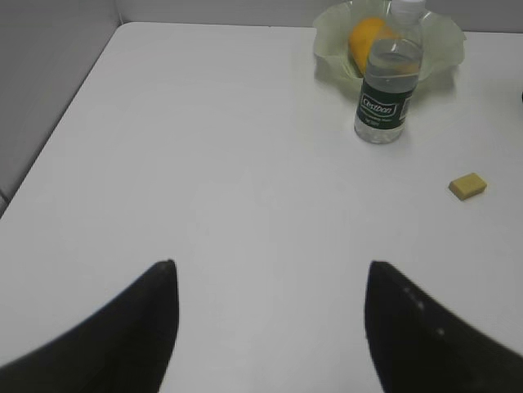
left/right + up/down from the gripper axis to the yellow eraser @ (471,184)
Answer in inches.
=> 8.7 inches to the right / 3.4 inches down.
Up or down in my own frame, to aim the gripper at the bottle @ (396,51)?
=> Up.
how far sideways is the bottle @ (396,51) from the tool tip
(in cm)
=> 13.4 centimeters to the right.
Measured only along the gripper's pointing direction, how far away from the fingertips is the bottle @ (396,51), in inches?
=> Approximately 13.2 inches.
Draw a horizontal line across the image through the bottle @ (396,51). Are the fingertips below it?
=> Yes.
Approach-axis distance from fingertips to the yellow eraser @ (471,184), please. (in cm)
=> Approximately 30.4 centimeters.
